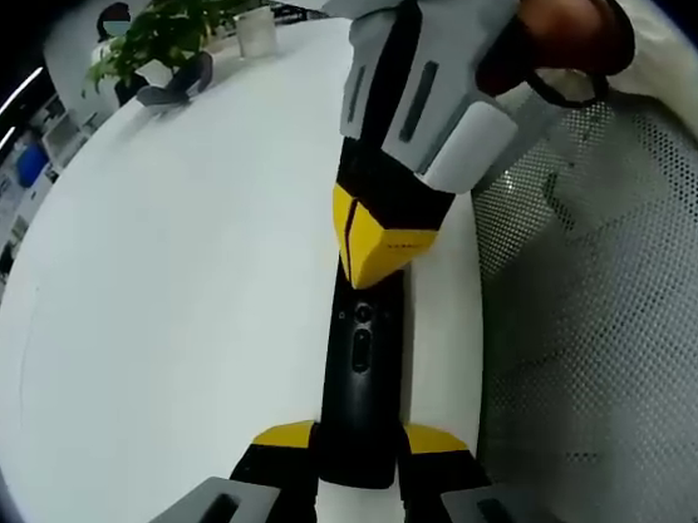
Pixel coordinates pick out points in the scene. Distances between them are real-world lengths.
<question>Distance between pixel (x=155, y=251) and pixel (x=195, y=198) please
A rough figure will do. Say it as you would aloud.</question>
<answer>sixty-one millimetres</answer>
<question>Quick check: how far is pixel (x=226, y=192) from pixel (x=291, y=282)? A rough figure will do. Say it as you would aloud.</question>
<answer>one hundred sixteen millimetres</answer>
<question>What's the 3D distance pixel (x=314, y=166) to pixel (x=144, y=261)? A rough figure will do. Say it as you would aloud.</question>
<answer>one hundred seventy-one millimetres</answer>
